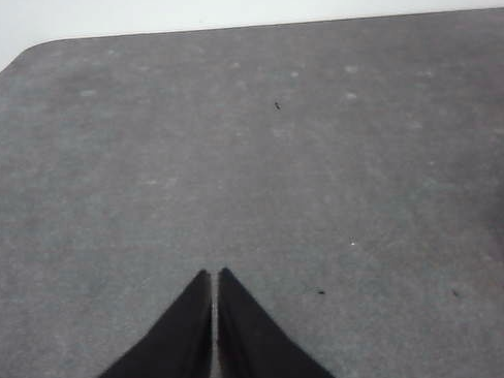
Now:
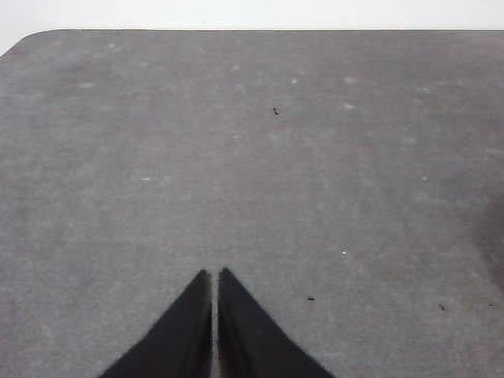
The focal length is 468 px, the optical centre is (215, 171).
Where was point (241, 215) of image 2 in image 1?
[247, 212]
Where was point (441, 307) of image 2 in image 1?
[454, 293]
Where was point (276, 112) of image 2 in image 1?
[277, 106]
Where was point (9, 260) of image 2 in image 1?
[20, 272]
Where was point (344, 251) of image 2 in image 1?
[353, 242]
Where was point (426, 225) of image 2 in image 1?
[435, 211]
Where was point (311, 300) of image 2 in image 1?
[321, 293]
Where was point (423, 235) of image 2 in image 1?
[433, 221]
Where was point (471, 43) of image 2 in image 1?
[473, 23]
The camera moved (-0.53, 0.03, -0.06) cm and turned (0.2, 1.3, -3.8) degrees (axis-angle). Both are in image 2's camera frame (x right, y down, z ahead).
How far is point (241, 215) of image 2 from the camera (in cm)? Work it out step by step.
In image 1: (247, 212)
Lens distortion: small
With the camera's turn undone = (247, 212) rotated by (-0.2, -1.3, 3.8) degrees = (234, 215)
Disparity in x = 234 - 241 = -7 px, too small to triangulate
Estimated depth: about 33.4 cm
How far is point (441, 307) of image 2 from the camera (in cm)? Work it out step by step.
In image 1: (454, 293)
Lens distortion: small
With the camera's turn undone = (454, 293) rotated by (-0.2, -1.3, 3.8) degrees = (432, 308)
Disparity in x = 432 - 441 = -9 px, too small to triangulate
Estimated depth: about 26.4 cm
